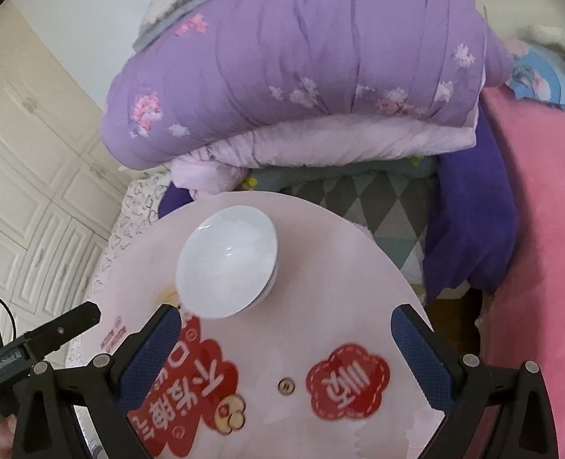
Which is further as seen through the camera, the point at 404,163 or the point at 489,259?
the point at 404,163

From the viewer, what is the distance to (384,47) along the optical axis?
25.0 cm

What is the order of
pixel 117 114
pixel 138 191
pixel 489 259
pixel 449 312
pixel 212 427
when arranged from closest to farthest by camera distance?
pixel 212 427
pixel 489 259
pixel 117 114
pixel 449 312
pixel 138 191

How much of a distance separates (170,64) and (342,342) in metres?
0.536

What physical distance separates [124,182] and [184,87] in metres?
1.613

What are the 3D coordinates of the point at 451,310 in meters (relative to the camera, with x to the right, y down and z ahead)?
(0.498, 0.236, 0.596)

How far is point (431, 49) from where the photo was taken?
22.3cm

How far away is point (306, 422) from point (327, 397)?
31 millimetres

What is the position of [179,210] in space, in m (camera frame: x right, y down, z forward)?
(-0.170, -0.031, 0.394)

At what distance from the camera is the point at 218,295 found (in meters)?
0.227

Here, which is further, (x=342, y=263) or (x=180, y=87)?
(x=180, y=87)

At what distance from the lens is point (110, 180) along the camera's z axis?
1.533 meters

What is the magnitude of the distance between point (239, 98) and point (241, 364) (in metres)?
0.378

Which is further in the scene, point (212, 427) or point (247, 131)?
point (247, 131)

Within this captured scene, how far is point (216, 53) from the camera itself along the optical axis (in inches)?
13.19

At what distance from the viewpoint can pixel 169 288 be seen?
31.6cm

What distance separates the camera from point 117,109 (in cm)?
49.9

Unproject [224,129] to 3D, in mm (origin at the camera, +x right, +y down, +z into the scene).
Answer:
(-111, -191, 448)

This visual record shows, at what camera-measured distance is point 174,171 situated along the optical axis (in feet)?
2.066

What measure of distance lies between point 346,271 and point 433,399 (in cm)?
17.2

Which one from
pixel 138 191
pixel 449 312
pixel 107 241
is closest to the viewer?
pixel 449 312

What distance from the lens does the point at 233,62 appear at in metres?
0.331

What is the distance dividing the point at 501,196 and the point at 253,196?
1.382 ft
